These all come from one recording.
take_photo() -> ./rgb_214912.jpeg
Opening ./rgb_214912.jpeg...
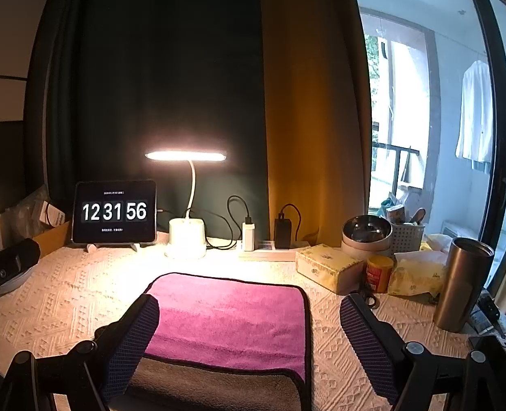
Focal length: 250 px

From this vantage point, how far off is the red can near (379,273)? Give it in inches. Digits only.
17.2

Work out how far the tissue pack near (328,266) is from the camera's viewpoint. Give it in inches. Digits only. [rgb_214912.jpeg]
18.1

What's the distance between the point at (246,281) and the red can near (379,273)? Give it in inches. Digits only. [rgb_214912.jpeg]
10.6

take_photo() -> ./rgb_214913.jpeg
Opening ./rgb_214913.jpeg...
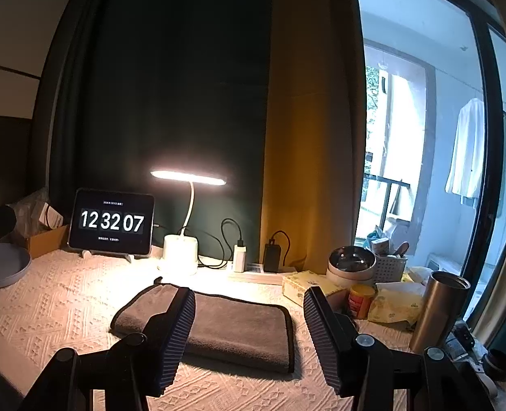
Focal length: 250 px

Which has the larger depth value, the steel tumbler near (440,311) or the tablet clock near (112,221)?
tablet clock

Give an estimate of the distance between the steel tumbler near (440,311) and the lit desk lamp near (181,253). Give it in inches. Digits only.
23.7

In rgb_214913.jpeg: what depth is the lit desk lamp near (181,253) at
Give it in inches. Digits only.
24.8

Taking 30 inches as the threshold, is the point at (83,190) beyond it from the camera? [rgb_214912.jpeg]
Nope.

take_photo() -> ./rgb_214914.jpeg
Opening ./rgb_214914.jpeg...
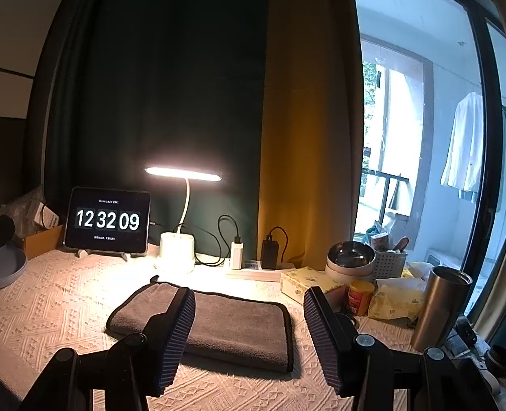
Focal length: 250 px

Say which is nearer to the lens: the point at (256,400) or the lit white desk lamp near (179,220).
point at (256,400)

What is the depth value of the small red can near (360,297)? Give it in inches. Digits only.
18.1

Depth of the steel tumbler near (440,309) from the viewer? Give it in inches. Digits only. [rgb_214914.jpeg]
12.1

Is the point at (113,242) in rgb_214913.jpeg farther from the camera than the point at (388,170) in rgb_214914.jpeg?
Nope.

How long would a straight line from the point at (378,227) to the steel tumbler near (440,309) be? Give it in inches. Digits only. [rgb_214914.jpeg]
13.6

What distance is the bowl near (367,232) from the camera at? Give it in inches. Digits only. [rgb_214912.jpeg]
21.4

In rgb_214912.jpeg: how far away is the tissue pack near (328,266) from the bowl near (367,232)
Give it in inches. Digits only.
6.2

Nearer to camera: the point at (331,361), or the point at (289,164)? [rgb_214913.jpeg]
point at (331,361)

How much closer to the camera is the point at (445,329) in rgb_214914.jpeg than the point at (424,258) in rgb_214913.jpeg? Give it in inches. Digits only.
70.4

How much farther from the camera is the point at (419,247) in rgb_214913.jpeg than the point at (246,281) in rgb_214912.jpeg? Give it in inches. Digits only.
63.3

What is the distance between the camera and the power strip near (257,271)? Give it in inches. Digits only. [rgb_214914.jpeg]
23.9

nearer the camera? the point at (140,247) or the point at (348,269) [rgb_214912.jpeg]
point at (348,269)

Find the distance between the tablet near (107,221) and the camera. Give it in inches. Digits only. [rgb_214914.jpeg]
23.9

